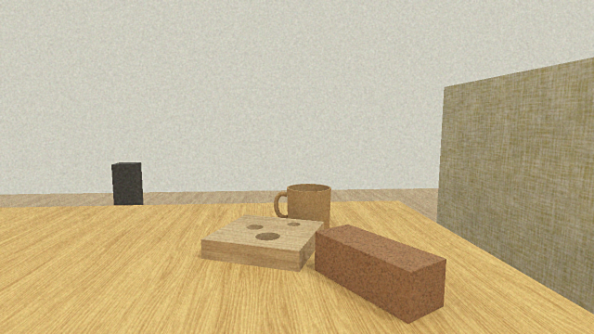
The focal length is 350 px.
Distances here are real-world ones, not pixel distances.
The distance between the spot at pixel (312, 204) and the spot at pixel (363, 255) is 10.4 inches.
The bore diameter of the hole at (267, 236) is 1.7 inches.
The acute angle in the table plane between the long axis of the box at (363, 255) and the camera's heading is 34 degrees.
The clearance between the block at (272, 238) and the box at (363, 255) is 0.8 inches.
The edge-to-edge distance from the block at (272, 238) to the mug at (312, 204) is 0.6 inches.
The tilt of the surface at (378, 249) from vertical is 90 degrees.
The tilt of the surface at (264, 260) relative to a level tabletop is 90 degrees.
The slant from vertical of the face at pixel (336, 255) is 0 degrees.
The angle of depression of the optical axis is 7 degrees.
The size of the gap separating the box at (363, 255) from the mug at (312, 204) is 5.7 inches.
